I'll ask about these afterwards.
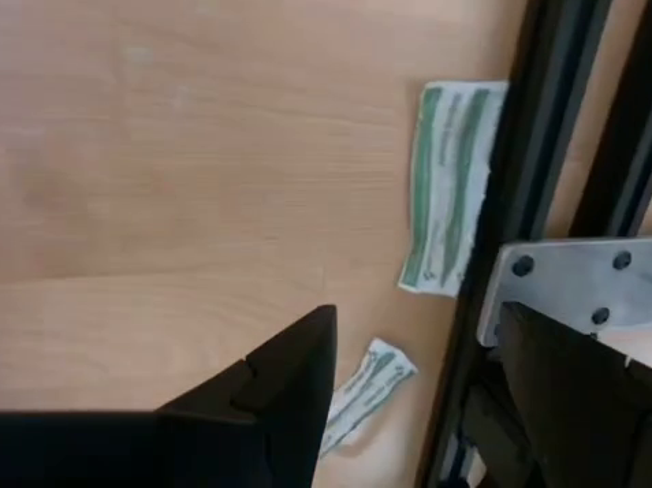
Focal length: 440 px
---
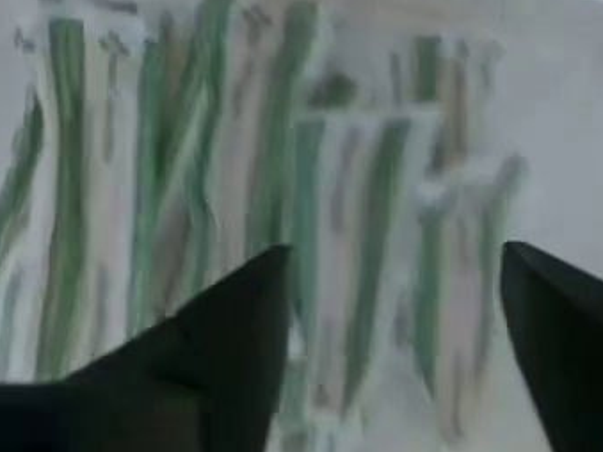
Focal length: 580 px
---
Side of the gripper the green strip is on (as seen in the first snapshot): right
